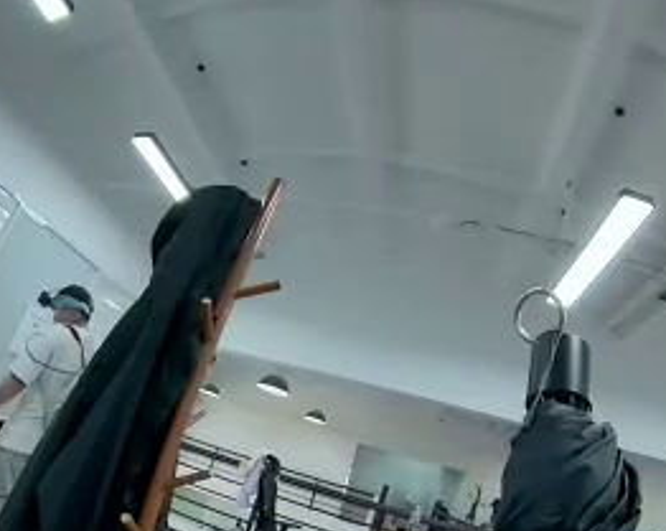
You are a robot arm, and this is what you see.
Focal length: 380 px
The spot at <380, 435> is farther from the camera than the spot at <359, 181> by 0.78 m.
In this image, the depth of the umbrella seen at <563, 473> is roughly 0.15 m.
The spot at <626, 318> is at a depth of 3.61 m.
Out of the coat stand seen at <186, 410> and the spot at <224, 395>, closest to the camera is the coat stand seen at <186, 410>.
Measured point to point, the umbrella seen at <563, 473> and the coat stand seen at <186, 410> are 0.65 m apart.
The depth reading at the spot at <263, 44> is 3.02 m.
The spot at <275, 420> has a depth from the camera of 5.00 m.
